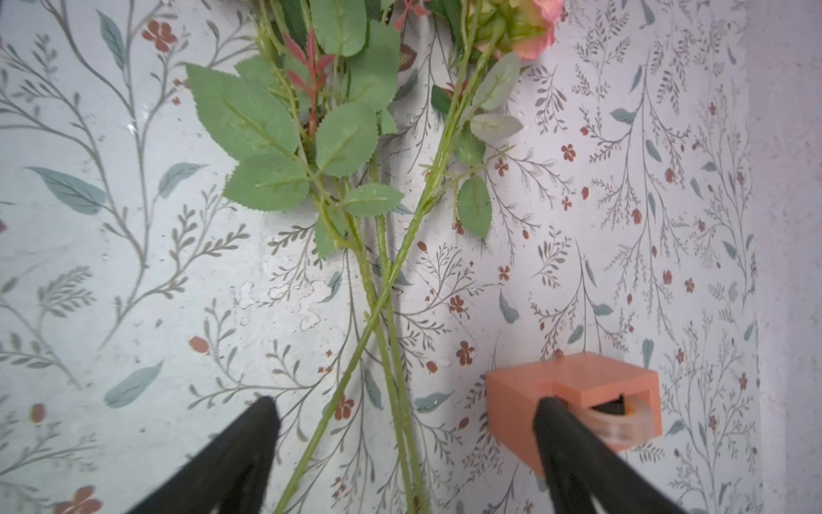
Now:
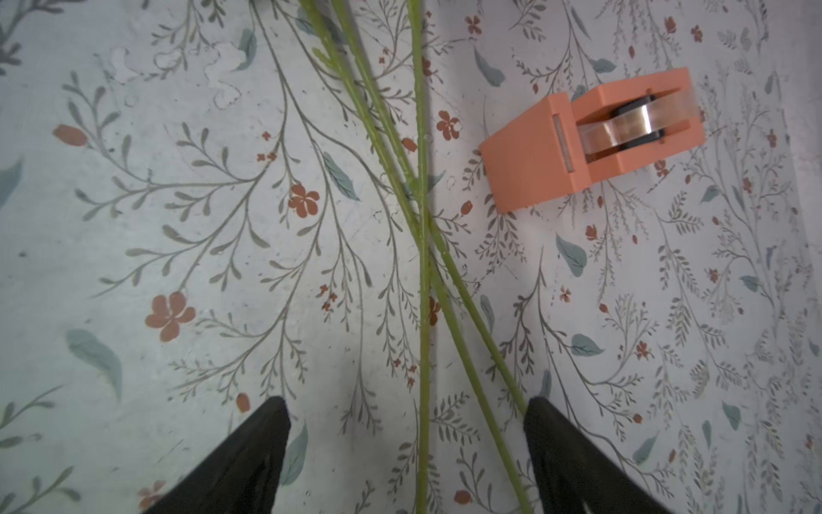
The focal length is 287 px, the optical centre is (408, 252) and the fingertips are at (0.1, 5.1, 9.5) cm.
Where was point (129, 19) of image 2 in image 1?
[261, 262]
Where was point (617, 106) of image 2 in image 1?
[594, 406]
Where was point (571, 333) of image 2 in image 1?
out of view
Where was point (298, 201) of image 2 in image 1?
[337, 407]
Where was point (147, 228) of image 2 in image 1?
[229, 417]
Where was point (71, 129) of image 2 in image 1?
[200, 340]
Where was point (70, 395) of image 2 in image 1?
out of view
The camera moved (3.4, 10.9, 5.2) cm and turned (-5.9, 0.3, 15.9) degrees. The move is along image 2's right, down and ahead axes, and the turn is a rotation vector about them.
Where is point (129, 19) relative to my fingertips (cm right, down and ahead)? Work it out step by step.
Same point in image 1: (261, 262)
Lens distortion: small
With the camera's turn undone = (261, 262) rotated by (5.9, -0.3, -15.9) degrees = (264, 273)
Parallax in y = 273 - 19 = 254 px
Pixels from centre = 273 - 252 = 21 px
Depth = (focal length * move down - pixels from centre * move ahead) / parallax = (287 * 10.9 - 21 * 5.2) / 254 = (3128.3 - 109.2) / 254 = 3019.1 / 254 = 11.9 cm
Right of the camera ~ -11.6 cm
Down from the camera ~ -9.0 cm
Offset = (right, down, depth) - fingertips = (-11.6, -9.0, 11.9) - (0.1, 5.1, 9.5) = (-11.7, -14.1, 2.4) cm
Would the fingertips close on that exact spot? no
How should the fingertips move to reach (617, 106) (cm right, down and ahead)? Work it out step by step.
Same point in image 1: (594, 406)
Lens distortion: small, but non-square pixels can throw off triangulation
Estimated depth ~ 15.3 cm
Right of the camera ~ 11.2 cm
Down from the camera ~ -7.3 cm
Offset = (right, down, depth) - fingertips = (11.2, -7.3, 15.3) - (0.1, 5.1, 9.5) = (11.1, -12.4, 5.8) cm
Would the fingertips close on that exact spot? no
